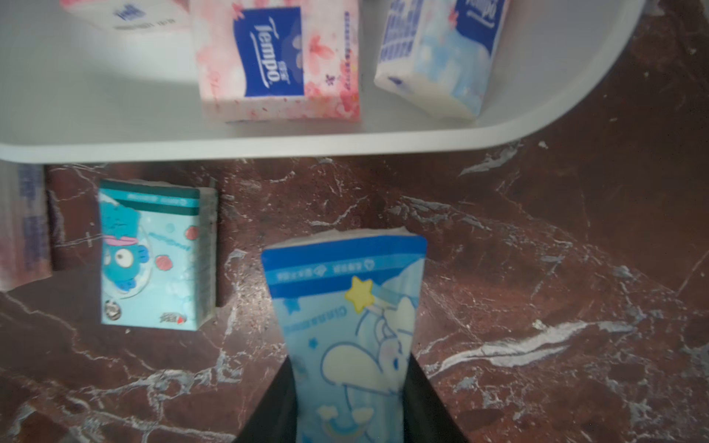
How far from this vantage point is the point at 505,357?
157 mm

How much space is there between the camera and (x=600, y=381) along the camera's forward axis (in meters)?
0.156

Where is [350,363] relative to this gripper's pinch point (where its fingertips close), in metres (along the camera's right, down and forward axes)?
(0.000, -0.013, -0.026)

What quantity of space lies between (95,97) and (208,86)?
8.4 centimetres

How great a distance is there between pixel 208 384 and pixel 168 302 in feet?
0.242

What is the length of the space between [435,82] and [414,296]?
74 millimetres

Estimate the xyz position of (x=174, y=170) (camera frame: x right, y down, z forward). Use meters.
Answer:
(-0.105, -0.027, 0.151)

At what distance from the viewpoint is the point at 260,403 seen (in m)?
0.068

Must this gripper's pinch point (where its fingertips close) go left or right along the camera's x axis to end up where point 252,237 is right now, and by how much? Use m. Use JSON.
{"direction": "left", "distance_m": 0.060}

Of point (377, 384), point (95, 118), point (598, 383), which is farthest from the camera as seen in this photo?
point (598, 383)

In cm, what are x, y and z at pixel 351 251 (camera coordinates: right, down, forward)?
(0.1, 0.9, 7.1)

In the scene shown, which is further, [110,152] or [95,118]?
[95,118]

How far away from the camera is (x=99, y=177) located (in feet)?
0.503

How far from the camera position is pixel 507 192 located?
143 mm

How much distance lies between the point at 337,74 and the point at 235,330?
0.155m

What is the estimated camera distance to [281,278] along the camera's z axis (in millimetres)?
71

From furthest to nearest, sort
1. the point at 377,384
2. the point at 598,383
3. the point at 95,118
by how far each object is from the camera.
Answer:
the point at 598,383
the point at 95,118
the point at 377,384

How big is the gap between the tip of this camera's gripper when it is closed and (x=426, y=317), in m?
0.078

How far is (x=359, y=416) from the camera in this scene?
69mm

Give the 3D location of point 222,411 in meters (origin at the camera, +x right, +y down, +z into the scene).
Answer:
(-0.087, 0.124, 0.171)

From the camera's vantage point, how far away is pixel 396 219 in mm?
148

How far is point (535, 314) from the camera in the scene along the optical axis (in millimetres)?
152

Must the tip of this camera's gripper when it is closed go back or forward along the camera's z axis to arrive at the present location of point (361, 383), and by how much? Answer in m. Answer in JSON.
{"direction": "back", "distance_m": 0.026}

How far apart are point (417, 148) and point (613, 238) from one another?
150 mm

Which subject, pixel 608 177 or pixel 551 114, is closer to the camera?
pixel 551 114

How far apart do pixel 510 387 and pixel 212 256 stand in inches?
7.94

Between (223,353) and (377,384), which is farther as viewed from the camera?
(223,353)
